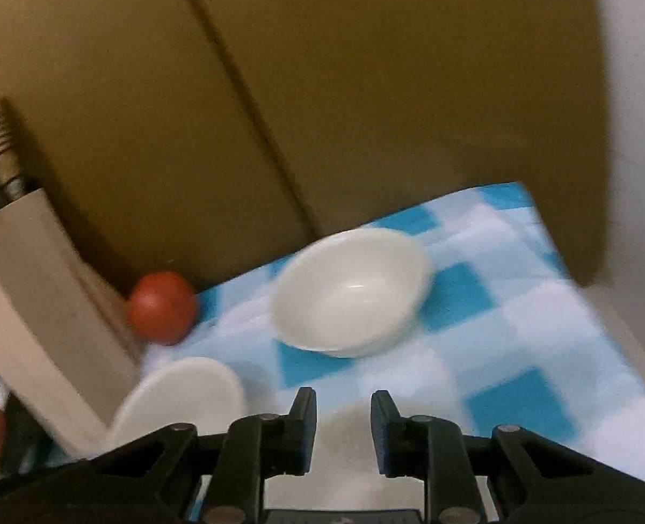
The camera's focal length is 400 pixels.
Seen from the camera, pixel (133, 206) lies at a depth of 13.6 in.
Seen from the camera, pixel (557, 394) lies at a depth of 7.6 in.
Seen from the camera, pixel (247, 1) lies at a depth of 10.1 in.
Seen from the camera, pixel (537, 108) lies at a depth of 13.1 in.
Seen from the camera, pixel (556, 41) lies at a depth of 11.5 in.
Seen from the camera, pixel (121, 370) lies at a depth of 12.7 in.
